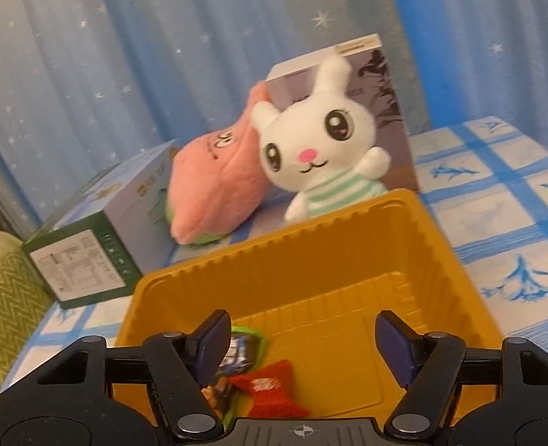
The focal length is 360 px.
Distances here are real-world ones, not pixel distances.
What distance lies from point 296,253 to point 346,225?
0.05 metres

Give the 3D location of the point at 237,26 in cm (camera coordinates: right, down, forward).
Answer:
(-7.4, -36.8, 61.7)

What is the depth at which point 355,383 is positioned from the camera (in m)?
0.24

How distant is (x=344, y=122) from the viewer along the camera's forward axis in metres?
0.32

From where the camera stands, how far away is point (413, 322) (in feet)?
0.85

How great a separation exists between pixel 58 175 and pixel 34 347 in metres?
0.74

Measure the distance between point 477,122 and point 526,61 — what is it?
141 mm

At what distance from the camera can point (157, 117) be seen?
76.9cm

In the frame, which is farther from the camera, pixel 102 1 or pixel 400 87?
pixel 102 1

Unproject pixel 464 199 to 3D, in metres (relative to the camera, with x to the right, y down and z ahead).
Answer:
(0.212, -0.027, 0.369)

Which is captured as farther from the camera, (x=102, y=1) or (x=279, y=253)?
(x=102, y=1)

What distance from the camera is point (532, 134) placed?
50.1 centimetres

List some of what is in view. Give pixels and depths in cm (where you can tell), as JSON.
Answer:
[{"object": "red wrapped snack", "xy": [270, 386], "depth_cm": 23.8}, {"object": "dark snack packet", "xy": [235, 351]}]

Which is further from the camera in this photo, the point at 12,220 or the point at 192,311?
the point at 12,220

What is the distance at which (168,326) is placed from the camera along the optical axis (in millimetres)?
336

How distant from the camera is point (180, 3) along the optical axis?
583 mm

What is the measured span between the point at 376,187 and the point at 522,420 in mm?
302

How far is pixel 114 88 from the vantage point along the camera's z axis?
0.72 metres
